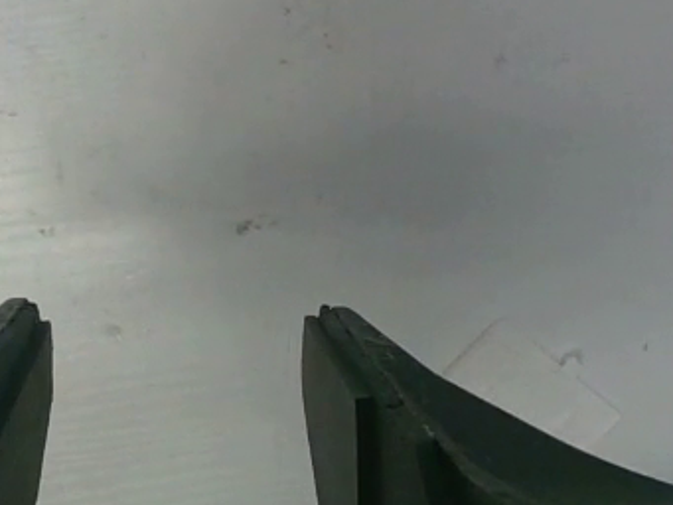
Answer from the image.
Check which of the spot at pixel 662,277 and the spot at pixel 30,334 is farther from the camera. Tell me briefly.
The spot at pixel 662,277 sits farther back.

Is the distance from the camera to the spot at pixel 666,399 smaller than the distance from the camera to the spot at pixel 277,117?
No.

So how far away from us is the spot at pixel 360,458 in this picture in centimeters? Roughly is fine. Tell me briefly.
About 11 centimetres from the camera.

what's the real distance the spot at pixel 172,318 to the spot at pixel 662,277
Use centimeters. Roughly is fine. Tell me briefly.
Best guess: 13 centimetres.

How far is the spot at pixel 172,318 from me, looking through this camera in centimeters? Roughly is fine. Tell me briefly.
The camera is 22 centimetres from the spot at pixel 172,318.

